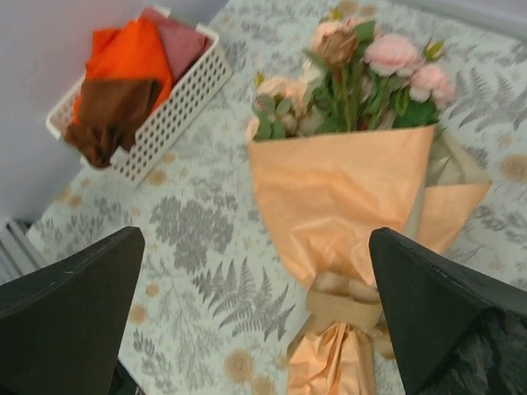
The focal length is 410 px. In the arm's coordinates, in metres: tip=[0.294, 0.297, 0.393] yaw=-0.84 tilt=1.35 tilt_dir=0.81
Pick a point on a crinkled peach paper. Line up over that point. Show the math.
Crinkled peach paper: at (340, 183)
Spot straight below the gripper: (363, 331)
Offset right in the image ≈ -0.005 m
Offset up in the image ≈ 0.167 m
Image right, in the arm's axes = (cos(yaw), sin(yaw)) = (cos(-0.84), sin(-0.84)) = (0.667, -0.745)
Image up, in the arm's axes = (-sin(yaw), cos(yaw)) = (0.745, 0.667)
Move = offset right * image right + offset up * image up = -0.005 * (0.667, -0.745) + 0.167 * (0.745, 0.667) = (0.121, 0.115) m
Goal = tip + move = (0.294, 0.297) + (0.121, 0.115) = (0.415, 0.412) m
Distance to move = sqrt(0.121^2 + 0.115^2) = 0.167 m
Lined up before moving (within 0.02 m)? 0.167 >= 0.02, so no
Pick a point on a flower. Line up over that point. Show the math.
Flower: at (393, 57)
Spot straight below the gripper: (363, 331)
Offset right in the image ≈ 0.080 m
Offset up in the image ≈ 0.320 m
Image right, in the arm's axes = (cos(yaw), sin(yaw)) = (cos(-0.84), sin(-0.84)) = (0.667, -0.745)
Image up, in the arm's axes = (-sin(yaw), cos(yaw)) = (0.745, 0.667)
Move = offset right * image right + offset up * image up = 0.080 * (0.667, -0.745) + 0.320 * (0.745, 0.667) = (0.292, 0.154) m
Goal = tip + move = (0.294, 0.297) + (0.292, 0.154) = (0.586, 0.451) m
Distance to move = sqrt(0.292^2 + 0.154^2) = 0.330 m
Lined up before moving (within 0.02 m)? 0.330 >= 0.02, so no
